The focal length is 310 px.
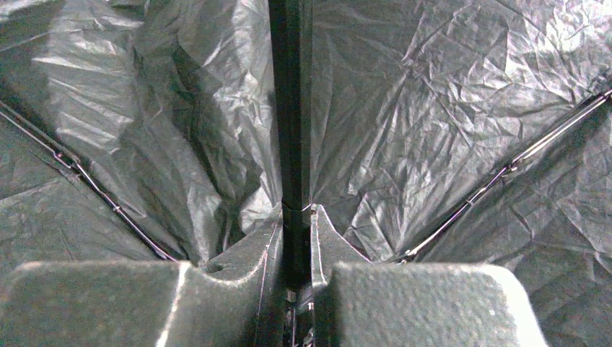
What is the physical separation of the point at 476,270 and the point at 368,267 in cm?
1.2

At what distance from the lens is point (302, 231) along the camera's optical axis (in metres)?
0.114

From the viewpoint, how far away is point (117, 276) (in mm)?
34

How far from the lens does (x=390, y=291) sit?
32mm

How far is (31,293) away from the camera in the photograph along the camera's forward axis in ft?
0.106

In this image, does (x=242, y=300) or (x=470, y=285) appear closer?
(x=470, y=285)

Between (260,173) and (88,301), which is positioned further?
(260,173)

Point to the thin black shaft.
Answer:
[289,101]

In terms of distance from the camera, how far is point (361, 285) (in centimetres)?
3.3

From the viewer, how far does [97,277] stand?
34mm

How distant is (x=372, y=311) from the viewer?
0.102ft

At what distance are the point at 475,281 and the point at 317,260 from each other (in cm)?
5.3

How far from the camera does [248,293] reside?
5.9cm

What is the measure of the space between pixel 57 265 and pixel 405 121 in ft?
1.071

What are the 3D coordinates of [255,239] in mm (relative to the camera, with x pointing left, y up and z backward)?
(17, -21, -98)

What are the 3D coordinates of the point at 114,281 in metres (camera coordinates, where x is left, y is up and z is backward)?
(0.021, -0.012, -0.033)

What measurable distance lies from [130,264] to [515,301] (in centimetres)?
4.1

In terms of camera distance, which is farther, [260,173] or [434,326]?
[260,173]
